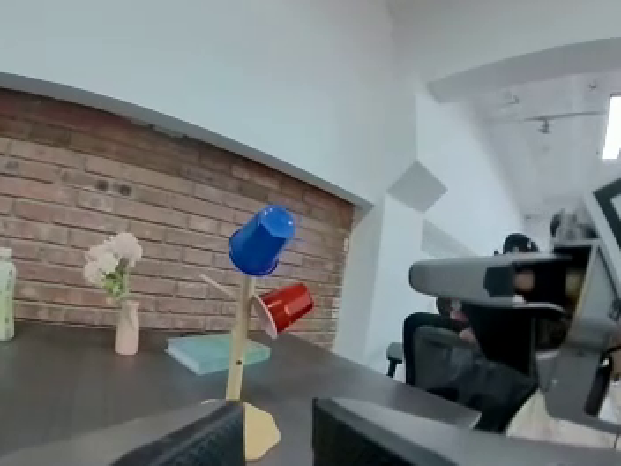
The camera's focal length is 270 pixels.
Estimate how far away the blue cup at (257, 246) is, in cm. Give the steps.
Real size ≈ 9.2 cm
Edges: (237, 267), (290, 215)
Size in pixels = sqrt((290 - 237)^2 + (267 - 215)^2) = 74 px
Distance from the camera = focal length * real size / size in pixels = 270 * 9.2 / 74 = 33.6 cm
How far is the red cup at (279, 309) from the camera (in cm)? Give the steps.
Real size ≈ 8.5 cm
Edges: (258, 320), (309, 295)
Size in pixels = sqrt((309 - 258)^2 + (320 - 295)^2) = 57 px
Distance from the camera = focal length * real size / size in pixels = 270 * 8.5 / 57 = 40.3 cm
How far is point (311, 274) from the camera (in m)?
1.237
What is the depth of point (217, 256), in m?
0.975
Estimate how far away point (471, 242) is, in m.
2.065
